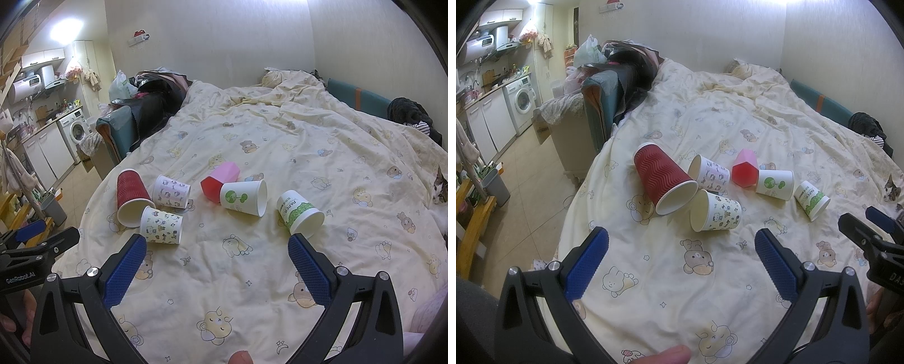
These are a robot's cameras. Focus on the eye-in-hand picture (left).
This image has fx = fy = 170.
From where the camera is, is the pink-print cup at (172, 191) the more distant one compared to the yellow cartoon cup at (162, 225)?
Yes
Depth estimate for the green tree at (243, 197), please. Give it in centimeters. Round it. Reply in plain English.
The green tree at (243, 197) has a depth from the camera of 31 centimeters.
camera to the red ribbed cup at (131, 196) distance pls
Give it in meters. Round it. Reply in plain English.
The red ribbed cup at (131, 196) is at a depth of 0.32 meters.
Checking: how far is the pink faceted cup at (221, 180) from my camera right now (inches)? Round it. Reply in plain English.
The pink faceted cup at (221, 180) appears at a camera distance of 14 inches.
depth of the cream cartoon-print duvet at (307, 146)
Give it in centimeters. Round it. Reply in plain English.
Relative to the camera, the cream cartoon-print duvet at (307, 146) sits at a depth of 49 centimeters.
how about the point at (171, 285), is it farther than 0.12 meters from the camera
Yes
